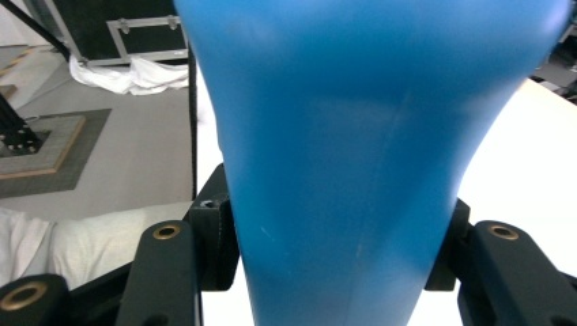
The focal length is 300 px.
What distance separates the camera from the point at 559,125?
0.398 m

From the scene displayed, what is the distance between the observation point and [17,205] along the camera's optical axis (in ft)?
3.999

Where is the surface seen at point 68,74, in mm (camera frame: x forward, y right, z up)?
(2055, -1533, 630)

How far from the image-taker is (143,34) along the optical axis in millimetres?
1808

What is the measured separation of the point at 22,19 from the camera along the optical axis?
171.7 cm

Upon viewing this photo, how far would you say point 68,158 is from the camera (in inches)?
55.81

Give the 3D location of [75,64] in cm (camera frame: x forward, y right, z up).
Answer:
(193.6, -139.9, 65.7)

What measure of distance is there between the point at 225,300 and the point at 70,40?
2.215 m

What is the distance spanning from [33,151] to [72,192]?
1.354 ft

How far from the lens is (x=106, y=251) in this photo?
0.418 metres

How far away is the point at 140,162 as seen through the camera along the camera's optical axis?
4.529 ft

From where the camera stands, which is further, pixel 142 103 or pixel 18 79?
pixel 18 79

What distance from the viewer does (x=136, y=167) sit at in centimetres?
135.6

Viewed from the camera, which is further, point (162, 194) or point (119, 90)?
point (119, 90)

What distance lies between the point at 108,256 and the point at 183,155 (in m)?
1.029

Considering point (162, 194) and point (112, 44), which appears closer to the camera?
point (162, 194)

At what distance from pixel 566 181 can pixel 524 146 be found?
6.2cm

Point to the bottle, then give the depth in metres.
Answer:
(340, 136), 0.046 metres
